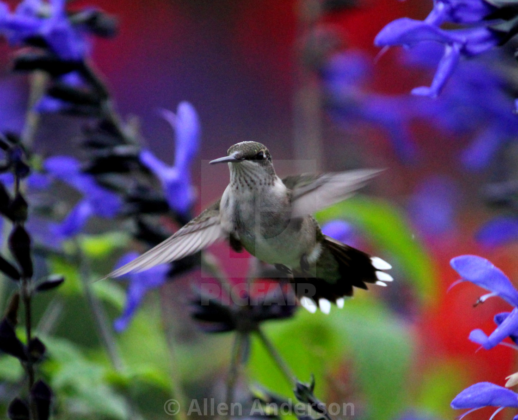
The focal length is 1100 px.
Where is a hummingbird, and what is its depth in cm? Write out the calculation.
Position in the image: (279, 228)
Edge pixels: (200, 213), (391, 267)
Size in the image = √((391 − 200)² + (267 − 213)²) = 198 px
Actual size ≈ 5.6 cm
Distance from the camera = focal length × actual size ÷ size in the image = 1100 × 5.6 ÷ 198 = 31.1 cm
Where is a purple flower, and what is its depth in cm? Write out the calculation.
Position in the image: (441, 36)
Edge pixels: (375, 38), (497, 44)
Size in the image = √((497 − 375)² + (44 − 38)²) = 122 px
Actual size ≈ 3.2 cm
Distance from the camera = focal length × actual size ÷ size in the image = 1100 × 3.2 ÷ 122 = 28.9 cm
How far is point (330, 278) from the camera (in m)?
0.332
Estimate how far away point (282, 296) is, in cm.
35.6
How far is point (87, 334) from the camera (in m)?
0.469
